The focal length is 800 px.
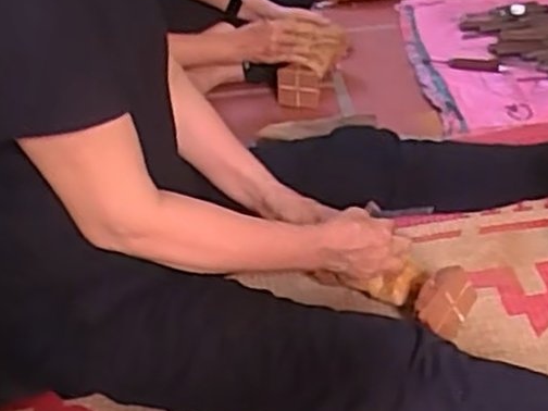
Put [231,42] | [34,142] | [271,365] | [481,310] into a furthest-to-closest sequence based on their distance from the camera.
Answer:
[231,42], [481,310], [271,365], [34,142]

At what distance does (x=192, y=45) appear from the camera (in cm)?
143.0

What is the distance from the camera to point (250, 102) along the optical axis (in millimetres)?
1491

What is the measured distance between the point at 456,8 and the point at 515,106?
483 mm

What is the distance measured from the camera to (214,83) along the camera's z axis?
60.11 inches

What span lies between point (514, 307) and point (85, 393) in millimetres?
530

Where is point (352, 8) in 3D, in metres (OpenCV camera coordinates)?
(0.180, -0.445, 1.848)

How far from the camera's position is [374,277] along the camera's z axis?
3.198 ft

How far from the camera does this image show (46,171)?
73.7cm

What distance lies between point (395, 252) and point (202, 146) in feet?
0.938

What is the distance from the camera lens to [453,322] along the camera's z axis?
3.029 ft

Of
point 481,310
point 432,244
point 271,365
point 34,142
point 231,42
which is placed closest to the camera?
point 34,142

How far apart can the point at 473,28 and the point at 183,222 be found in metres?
1.115

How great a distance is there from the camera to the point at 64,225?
31.85 inches

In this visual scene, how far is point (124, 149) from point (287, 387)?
0.284m

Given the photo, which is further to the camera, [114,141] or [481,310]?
[481,310]

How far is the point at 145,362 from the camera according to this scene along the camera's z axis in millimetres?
825

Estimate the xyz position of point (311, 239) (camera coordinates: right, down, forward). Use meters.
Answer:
(0.041, 0.038, 0.879)

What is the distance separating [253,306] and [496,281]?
35.7 centimetres

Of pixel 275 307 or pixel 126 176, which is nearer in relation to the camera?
pixel 126 176

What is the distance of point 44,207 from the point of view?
80.1 centimetres

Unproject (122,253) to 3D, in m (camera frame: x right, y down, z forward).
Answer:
(-0.147, 0.048, 0.797)

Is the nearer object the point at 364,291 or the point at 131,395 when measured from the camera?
the point at 131,395
